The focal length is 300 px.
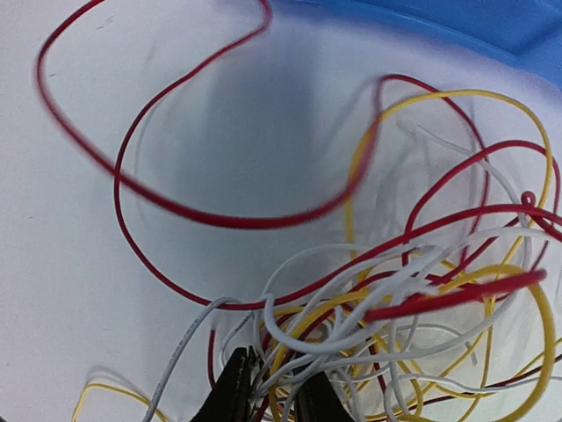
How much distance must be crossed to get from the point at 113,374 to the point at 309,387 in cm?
9.5

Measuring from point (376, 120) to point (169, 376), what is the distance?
0.419ft

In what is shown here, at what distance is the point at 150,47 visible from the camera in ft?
0.357

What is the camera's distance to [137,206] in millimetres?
107

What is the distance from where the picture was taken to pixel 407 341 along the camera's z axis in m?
0.103

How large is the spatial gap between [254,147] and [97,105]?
0.242 ft

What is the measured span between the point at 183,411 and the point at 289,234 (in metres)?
0.089

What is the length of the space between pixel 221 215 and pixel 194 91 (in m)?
0.048

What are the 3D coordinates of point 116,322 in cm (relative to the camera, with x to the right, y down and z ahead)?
(-6.5, 4.8, 10.7)

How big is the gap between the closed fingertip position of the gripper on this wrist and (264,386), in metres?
0.015

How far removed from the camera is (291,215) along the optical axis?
101 millimetres

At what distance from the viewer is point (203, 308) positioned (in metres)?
0.103

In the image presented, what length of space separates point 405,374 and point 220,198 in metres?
0.102

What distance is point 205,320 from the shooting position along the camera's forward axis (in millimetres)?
103

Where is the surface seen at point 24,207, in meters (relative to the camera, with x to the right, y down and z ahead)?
(-0.124, 0.000, 0.113)

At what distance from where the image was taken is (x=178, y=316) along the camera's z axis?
0.104 meters

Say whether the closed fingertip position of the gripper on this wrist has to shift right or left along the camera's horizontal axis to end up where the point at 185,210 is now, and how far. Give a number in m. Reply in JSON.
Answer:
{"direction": "left", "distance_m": 0.031}

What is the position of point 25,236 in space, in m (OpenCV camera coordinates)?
(-0.122, 0.015, 0.113)

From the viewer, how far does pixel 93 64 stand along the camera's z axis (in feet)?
0.366

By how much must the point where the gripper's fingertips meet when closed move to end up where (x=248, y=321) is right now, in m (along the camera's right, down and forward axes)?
(-0.008, -0.012, 0.008)

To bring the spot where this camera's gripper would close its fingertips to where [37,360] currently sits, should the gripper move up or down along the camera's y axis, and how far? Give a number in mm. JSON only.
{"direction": "down", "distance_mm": 30}

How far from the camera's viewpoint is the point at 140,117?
10.8 centimetres
